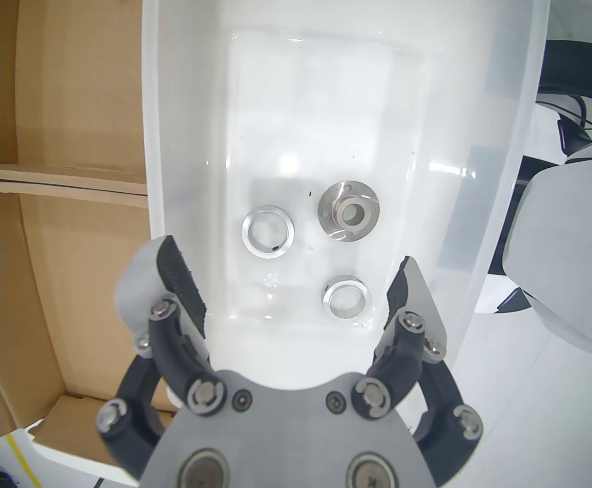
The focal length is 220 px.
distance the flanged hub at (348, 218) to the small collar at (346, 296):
8.5 cm
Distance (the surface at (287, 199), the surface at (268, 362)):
19.3 cm
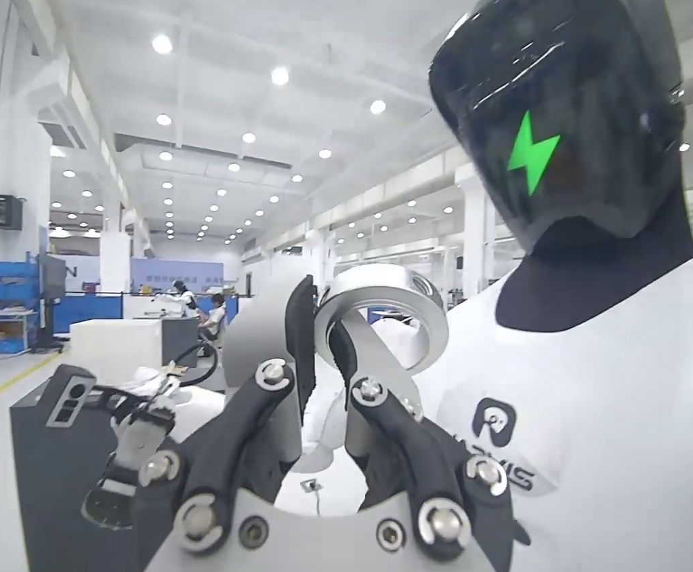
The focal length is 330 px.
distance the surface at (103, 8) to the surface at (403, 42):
407.6 cm
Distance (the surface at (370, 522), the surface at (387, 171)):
828.1 cm
